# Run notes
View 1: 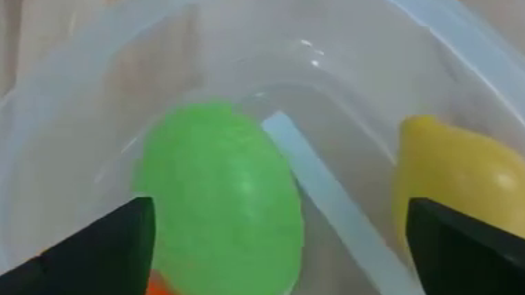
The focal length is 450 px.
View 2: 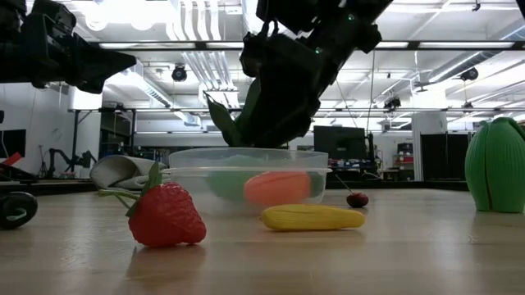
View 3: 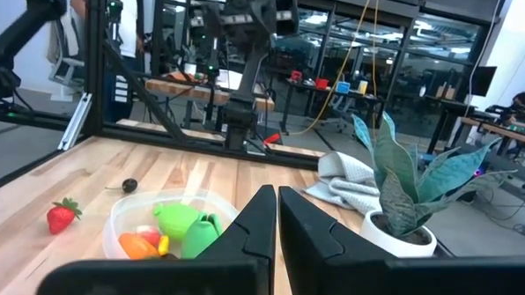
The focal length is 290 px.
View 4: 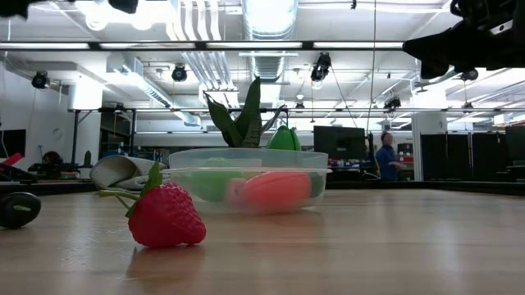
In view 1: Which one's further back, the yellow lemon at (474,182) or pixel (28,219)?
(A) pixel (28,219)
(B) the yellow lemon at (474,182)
A
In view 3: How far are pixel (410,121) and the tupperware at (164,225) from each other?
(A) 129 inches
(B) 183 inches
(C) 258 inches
B
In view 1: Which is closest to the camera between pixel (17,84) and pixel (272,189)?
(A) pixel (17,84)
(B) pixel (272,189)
B
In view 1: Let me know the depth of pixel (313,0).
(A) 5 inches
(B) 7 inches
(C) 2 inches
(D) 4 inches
B
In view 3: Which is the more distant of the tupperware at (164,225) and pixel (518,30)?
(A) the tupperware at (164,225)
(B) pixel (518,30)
B
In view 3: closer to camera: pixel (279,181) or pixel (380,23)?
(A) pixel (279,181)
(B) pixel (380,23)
A
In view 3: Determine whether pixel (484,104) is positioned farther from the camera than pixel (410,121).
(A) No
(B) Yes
A
